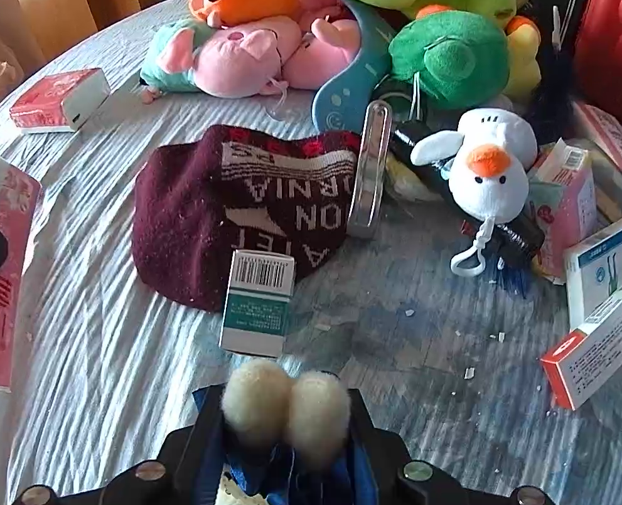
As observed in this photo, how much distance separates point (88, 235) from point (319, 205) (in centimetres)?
20.8

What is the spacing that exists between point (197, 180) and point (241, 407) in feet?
0.662

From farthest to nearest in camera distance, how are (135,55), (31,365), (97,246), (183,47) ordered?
(135,55)
(183,47)
(97,246)
(31,365)

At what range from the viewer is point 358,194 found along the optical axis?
268 mm

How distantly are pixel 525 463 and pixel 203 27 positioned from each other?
0.496 meters

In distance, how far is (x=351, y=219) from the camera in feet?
0.876

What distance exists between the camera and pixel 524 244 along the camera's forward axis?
225 millimetres

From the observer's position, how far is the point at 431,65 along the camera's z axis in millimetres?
270

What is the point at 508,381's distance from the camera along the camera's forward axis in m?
0.231

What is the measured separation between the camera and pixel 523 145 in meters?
0.237

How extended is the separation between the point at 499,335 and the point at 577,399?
76 mm

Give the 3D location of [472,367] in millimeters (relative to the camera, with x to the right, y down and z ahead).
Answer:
(111, 75, 239)

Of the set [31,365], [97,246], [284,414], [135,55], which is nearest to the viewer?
[284,414]

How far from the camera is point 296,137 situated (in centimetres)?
36.6

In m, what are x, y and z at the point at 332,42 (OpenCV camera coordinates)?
(0.025, -0.209, 0.344)

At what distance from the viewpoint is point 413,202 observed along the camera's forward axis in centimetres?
31.7

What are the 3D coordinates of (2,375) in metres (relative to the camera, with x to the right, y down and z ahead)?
(-0.145, 0.054, 0.133)

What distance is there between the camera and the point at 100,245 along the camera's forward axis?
29.7 centimetres

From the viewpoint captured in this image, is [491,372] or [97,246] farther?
[97,246]

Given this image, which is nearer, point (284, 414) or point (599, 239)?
point (284, 414)

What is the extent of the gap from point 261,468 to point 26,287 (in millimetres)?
304

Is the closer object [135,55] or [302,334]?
[302,334]

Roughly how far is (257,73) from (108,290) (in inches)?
9.85
